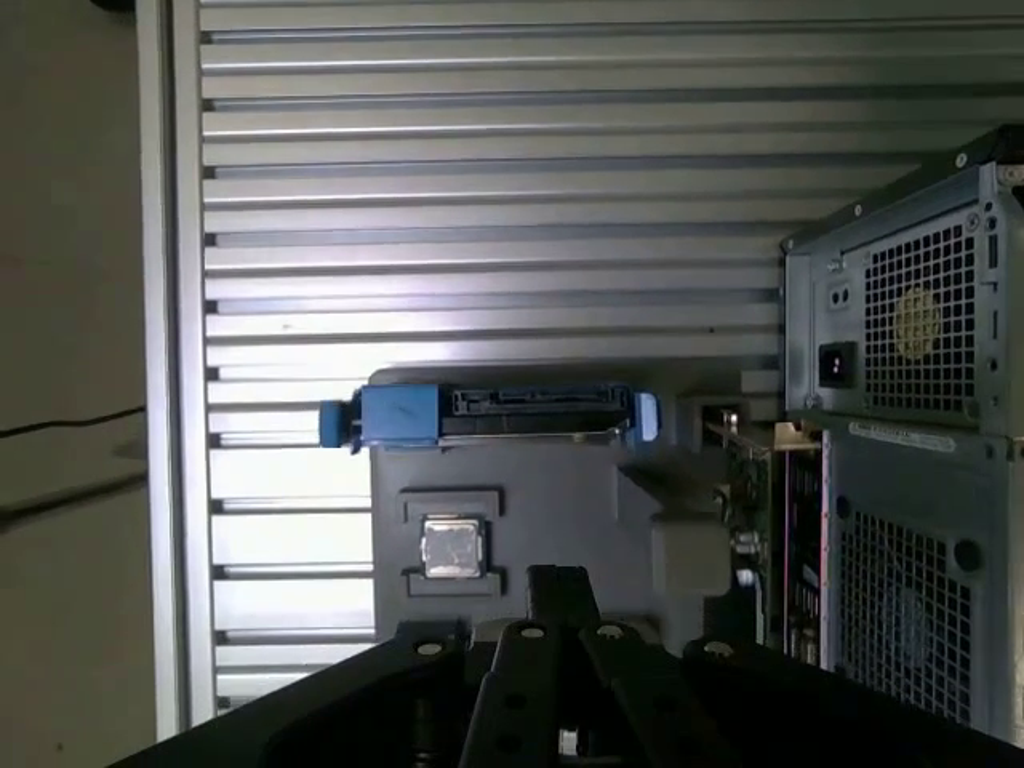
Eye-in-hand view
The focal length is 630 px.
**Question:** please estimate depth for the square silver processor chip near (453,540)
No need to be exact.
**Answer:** From the lens, the square silver processor chip near (453,540) is about 14 inches away.

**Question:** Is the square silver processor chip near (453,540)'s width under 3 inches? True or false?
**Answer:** True

